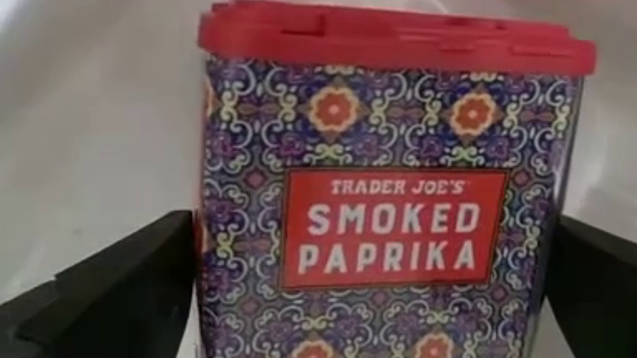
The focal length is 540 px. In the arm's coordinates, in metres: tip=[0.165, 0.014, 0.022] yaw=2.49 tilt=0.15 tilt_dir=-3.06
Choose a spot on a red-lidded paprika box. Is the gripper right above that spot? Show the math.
Red-lidded paprika box: pixel (387, 222)
Going straight down, the gripper lands at: (370, 235)
Error right in the image ~ -0.002 m
Error up in the image ~ 0.011 m
Image right, in the arm's axes = (cos(yaw), sin(yaw)) = (cos(2.49), sin(2.49)) = (-0.795, 0.606)
Image up, in the arm's axes = (-sin(yaw), cos(yaw)) = (-0.606, -0.795)
Move = error right * image right + error up * image up = -0.002 * (-0.795, 0.606) + 0.011 * (-0.606, -0.795) = (-0.005, -0.010) m
New position = tip + move = (0.165, 0.014) + (-0.005, -0.010) = (0.160, 0.004) m
Distance to move = sqrt((-0.005)**2 + (-0.010)**2) = 0.011 m
Lined up (within 0.02 m)? 0.011 < 0.02, so yes
